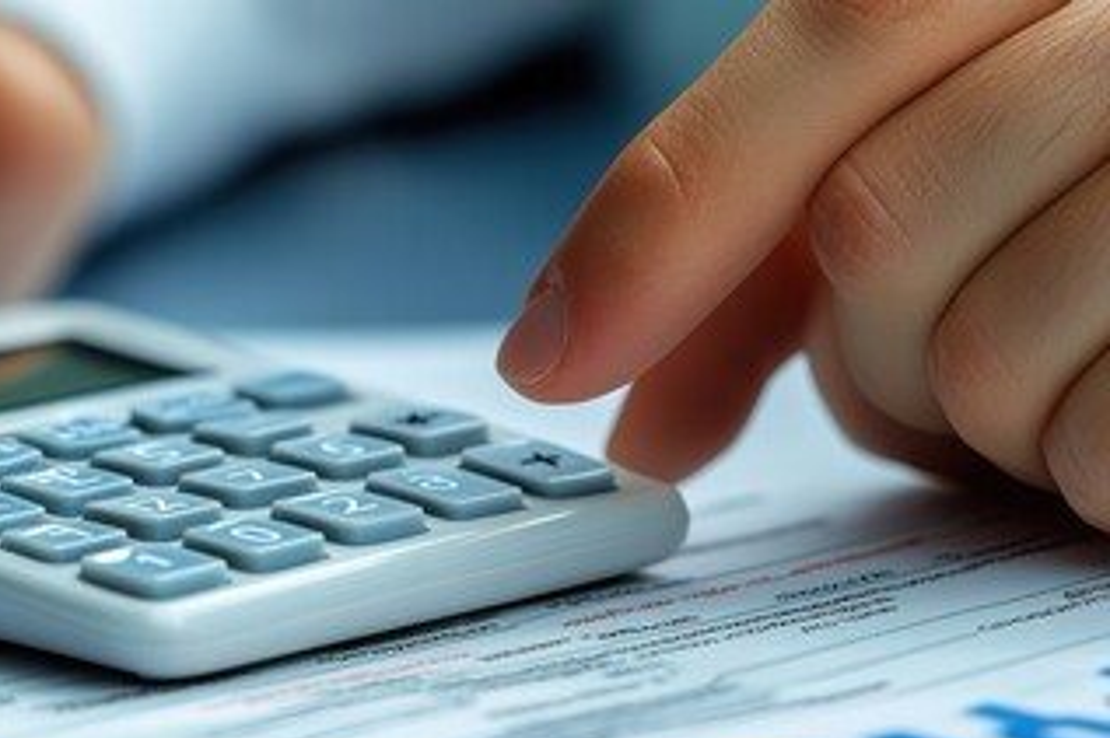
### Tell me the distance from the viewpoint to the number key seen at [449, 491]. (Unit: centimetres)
38.5 centimetres

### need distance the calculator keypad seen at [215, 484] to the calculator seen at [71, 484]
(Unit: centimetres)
1.4 centimetres

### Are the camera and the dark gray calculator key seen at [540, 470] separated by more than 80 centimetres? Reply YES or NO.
NO

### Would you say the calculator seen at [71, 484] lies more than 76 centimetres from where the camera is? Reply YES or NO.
NO

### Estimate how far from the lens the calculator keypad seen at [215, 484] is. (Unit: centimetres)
38.9 centimetres

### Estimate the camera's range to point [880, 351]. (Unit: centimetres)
41.7 centimetres

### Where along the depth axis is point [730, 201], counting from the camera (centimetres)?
39.8 centimetres

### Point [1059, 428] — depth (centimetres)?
40.1 centimetres

